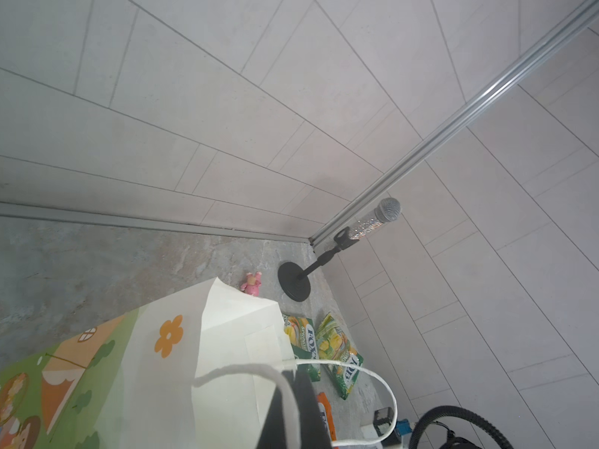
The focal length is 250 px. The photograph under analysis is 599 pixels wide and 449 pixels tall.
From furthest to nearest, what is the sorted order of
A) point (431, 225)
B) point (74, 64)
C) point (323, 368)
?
1. point (431, 225)
2. point (323, 368)
3. point (74, 64)

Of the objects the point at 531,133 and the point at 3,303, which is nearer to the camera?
the point at 3,303

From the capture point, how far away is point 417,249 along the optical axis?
0.752m

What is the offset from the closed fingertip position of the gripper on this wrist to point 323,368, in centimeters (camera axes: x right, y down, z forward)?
(6.4, 28.9, 52.8)

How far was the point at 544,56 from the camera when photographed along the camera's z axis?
0.611 m

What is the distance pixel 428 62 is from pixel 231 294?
58.5 cm

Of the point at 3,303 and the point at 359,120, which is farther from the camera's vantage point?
the point at 359,120

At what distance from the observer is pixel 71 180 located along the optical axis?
402 mm

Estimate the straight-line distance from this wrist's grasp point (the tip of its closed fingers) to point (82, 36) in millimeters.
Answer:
403

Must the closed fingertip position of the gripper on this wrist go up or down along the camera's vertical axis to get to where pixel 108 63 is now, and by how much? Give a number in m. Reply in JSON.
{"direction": "up", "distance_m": 0.243}

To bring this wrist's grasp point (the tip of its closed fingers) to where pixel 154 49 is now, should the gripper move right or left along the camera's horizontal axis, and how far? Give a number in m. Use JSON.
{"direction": "left", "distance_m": 0.182}

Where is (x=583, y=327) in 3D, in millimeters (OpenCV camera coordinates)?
(593, 203, 530)

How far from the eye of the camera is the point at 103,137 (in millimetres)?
375

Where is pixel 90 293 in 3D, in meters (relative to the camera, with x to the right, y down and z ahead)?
(-0.323, 0.101, 0.371)

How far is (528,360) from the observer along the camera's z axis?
1.888 ft

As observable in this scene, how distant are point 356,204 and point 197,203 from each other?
1.741 feet

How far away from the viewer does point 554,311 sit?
0.560 meters

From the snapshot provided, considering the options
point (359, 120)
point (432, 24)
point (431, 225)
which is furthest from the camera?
point (431, 225)

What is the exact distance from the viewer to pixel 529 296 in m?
0.588

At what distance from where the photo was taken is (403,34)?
458 millimetres

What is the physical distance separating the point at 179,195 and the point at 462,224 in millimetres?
718

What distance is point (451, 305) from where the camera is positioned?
68.2cm

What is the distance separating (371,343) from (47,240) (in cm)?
83.5

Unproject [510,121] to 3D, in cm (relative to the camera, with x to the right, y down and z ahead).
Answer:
(52.2, -23.7, 65.2)

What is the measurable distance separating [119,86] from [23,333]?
322 mm

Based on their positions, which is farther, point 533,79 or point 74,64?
point 533,79

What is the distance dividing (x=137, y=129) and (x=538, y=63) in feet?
2.839
